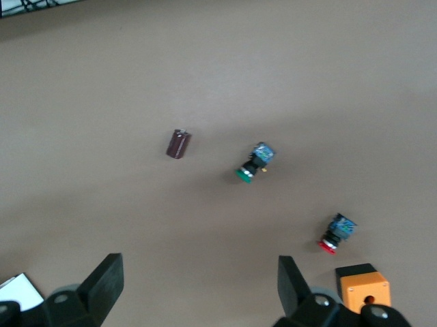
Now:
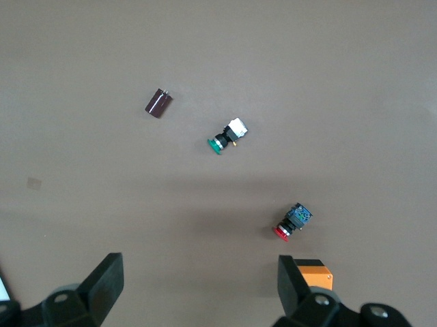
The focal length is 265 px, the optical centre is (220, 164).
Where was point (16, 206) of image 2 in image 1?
[64, 265]
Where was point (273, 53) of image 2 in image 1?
[287, 66]
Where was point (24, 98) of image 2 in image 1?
[45, 164]
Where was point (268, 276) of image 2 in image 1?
[319, 287]
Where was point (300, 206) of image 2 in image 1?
[342, 217]
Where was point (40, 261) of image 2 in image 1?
hidden
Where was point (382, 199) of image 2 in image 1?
[427, 194]
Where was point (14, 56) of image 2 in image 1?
[25, 125]
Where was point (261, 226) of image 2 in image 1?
[304, 243]
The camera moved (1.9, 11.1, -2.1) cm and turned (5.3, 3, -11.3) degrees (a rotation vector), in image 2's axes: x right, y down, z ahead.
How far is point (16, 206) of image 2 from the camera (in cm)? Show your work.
Match in image 1: (64, 265)
Lens distortion: small
Without the rotation = (64, 265) rotated by (-5.3, -3, 11.3) degrees = (18, 261)
Parallax in y = 261 - 206 = 55 px
Pixels from centre = 261 - 164 = 97 px
Depth = (focal length × move down - pixels from centre × move ahead) / parallax = (265 × 11.1 - 97 × (-2.1)) / 55 = (2941.5 - (-203.7)) / 55 = 3145.2 / 55 = 57.2 cm
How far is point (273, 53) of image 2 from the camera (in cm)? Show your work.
Match in image 1: (287, 66)
Lens distortion: small
Without the rotation = (287, 66) rotated by (-5.3, -3, 11.3) degrees = (286, 107)
Parallax in y = 107 - 53 = 54 px
Pixels from centre = 107 - 164 = -57 px
Depth = (focal length × move down - pixels from centre × move ahead) / parallax = (265 × 11.1 - (-57) × (-2.1)) / 54 = (2941.5 - 119.7) / 54 = 2821.8 / 54 = 52.3 cm
